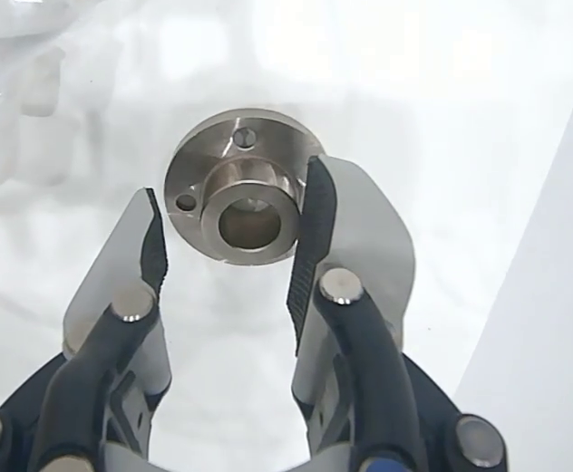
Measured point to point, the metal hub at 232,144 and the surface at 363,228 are 0.047 meters apart.
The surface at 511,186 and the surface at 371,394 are 0.116 meters apart.
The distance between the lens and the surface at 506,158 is 0.152 meters.
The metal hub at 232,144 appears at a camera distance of 0.126 meters.
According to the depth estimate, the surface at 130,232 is 0.108 meters from the camera.
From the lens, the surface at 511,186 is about 0.159 meters away.
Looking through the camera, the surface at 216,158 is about 0.124 meters away.
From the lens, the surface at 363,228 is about 0.103 meters away.
